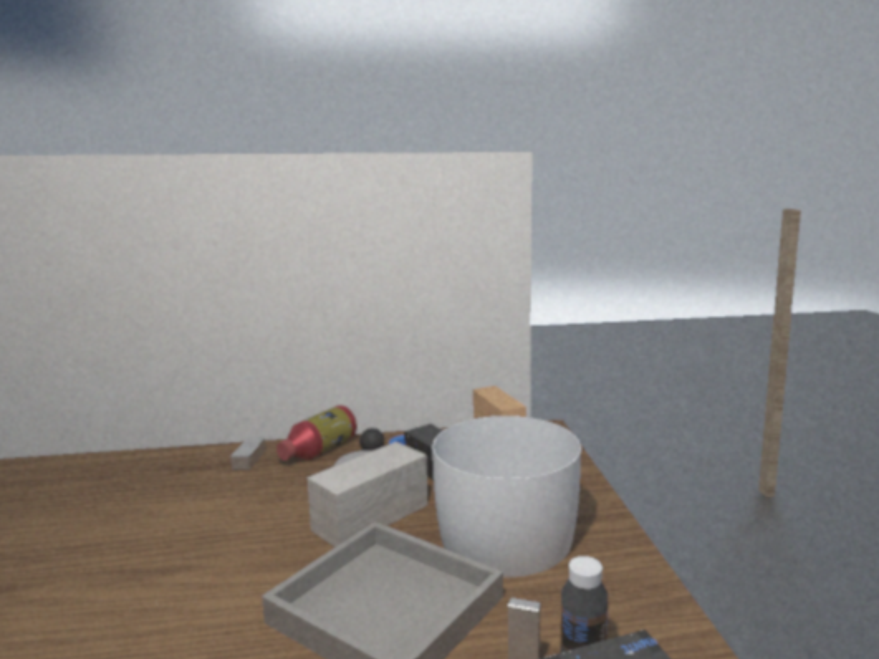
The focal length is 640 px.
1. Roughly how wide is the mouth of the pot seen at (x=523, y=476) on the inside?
18.2 cm
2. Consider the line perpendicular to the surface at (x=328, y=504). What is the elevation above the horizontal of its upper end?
0°
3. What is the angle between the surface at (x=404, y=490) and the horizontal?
90°
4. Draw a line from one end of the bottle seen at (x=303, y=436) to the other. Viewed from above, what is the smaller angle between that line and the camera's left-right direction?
55°
